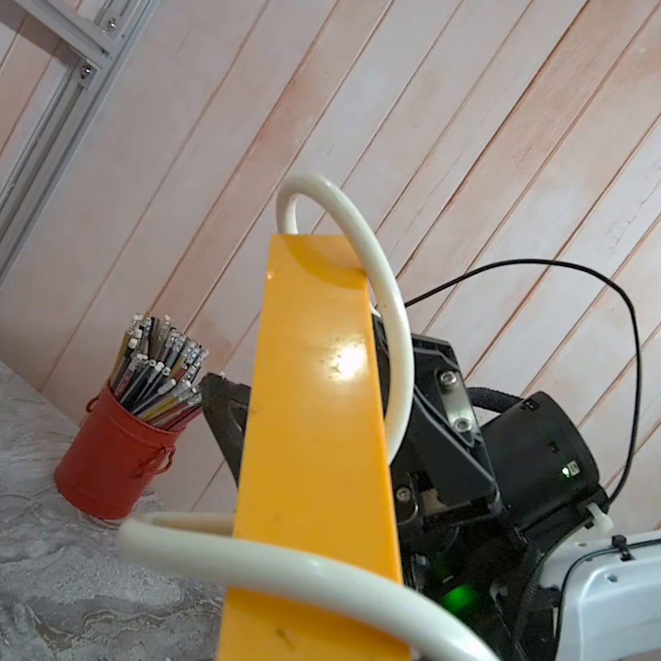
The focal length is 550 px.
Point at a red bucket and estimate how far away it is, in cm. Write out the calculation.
Position in the image: (118, 452)
Endpoints: (83, 511), (138, 419)
Size in the image = sqrt((138 - 83)^2 + (511 - 419)^2) = 107 px
Real size ≈ 11.1 cm
Depth = focal length * real size / size in the image = 550 * 11.1 / 107 = 57.1 cm
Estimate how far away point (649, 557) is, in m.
0.324
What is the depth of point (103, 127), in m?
0.703
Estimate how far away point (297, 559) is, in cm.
8.3
